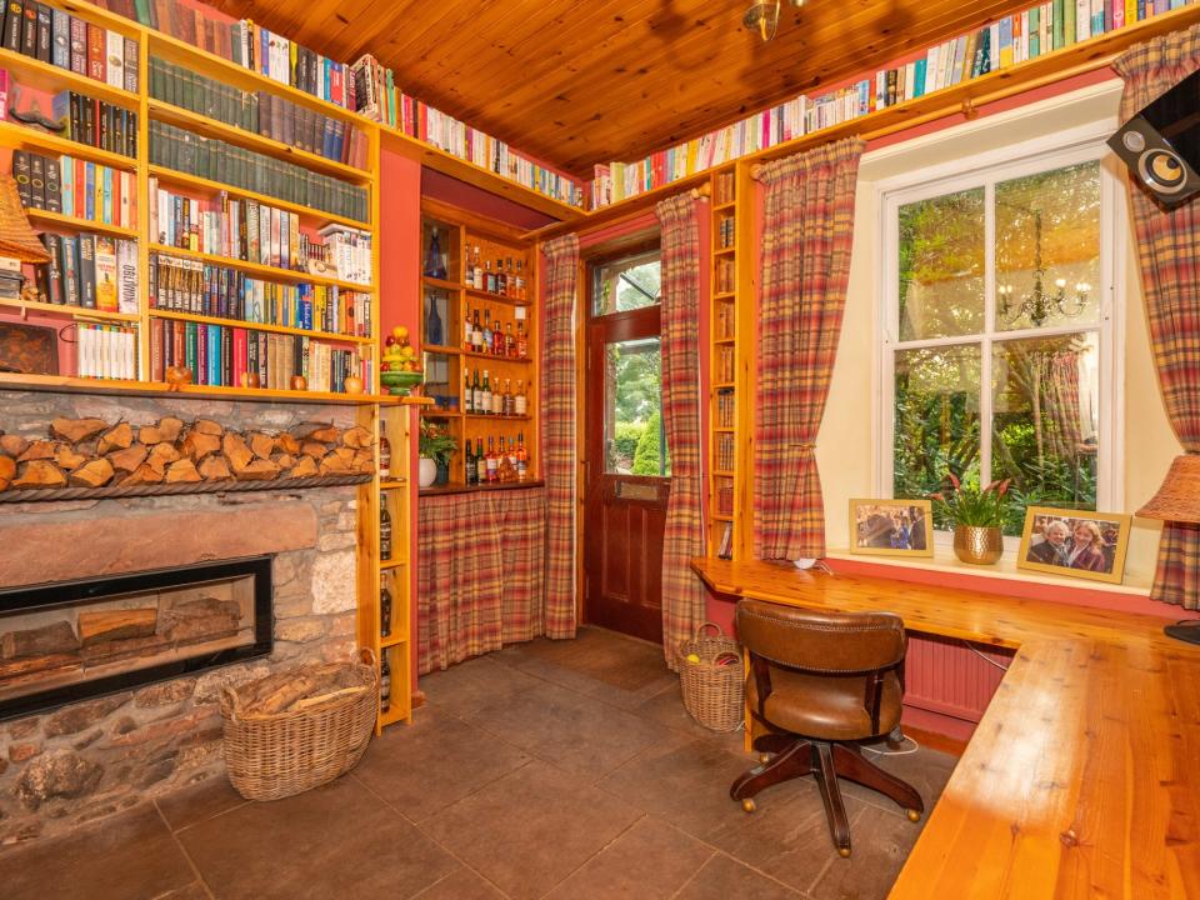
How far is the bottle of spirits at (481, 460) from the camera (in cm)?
395.7
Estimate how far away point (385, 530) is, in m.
2.846
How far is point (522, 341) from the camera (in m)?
4.236
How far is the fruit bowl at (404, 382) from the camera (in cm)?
271.1
